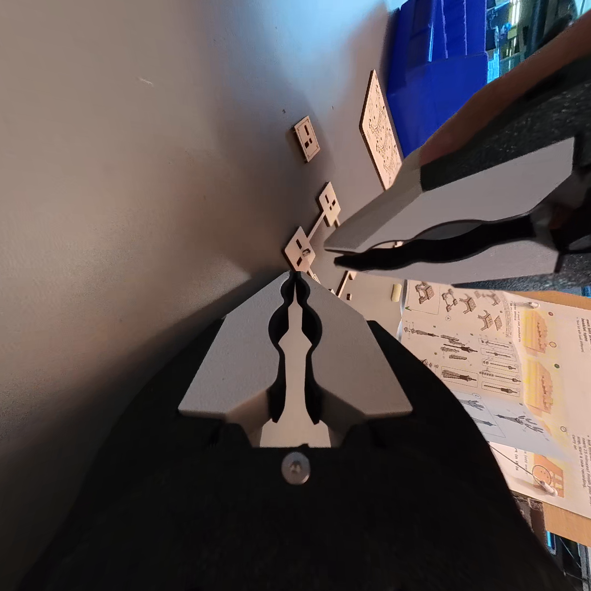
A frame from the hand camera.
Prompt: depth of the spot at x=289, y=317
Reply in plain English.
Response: The spot at x=289, y=317 lies at roughly 15.6 centimetres from the camera.

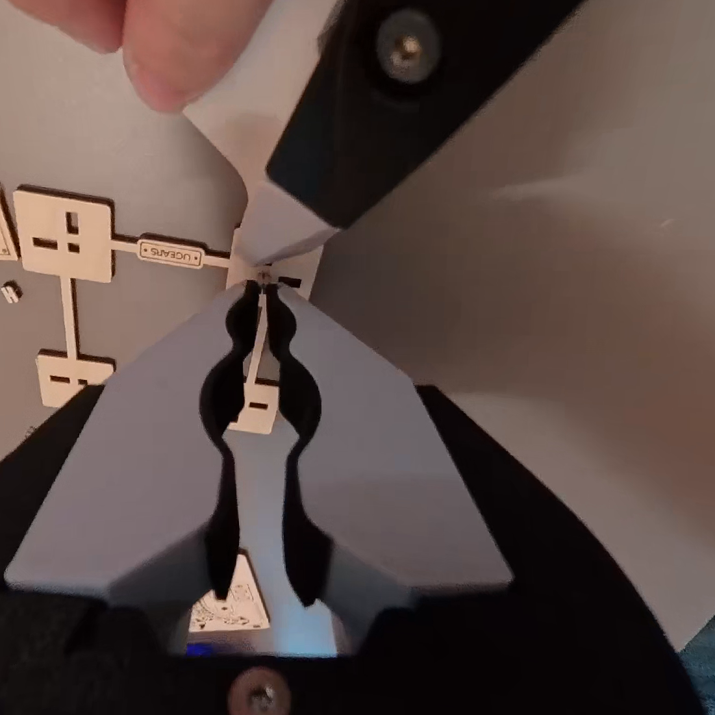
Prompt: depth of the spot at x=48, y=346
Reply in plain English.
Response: The spot at x=48, y=346 lies at roughly 16.0 centimetres from the camera.

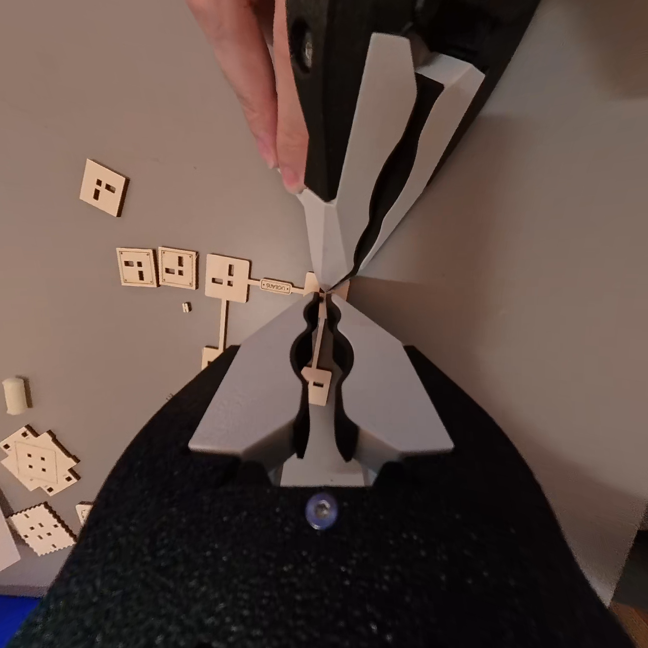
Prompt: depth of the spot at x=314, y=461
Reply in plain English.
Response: The spot at x=314, y=461 lies at roughly 19.4 centimetres from the camera.

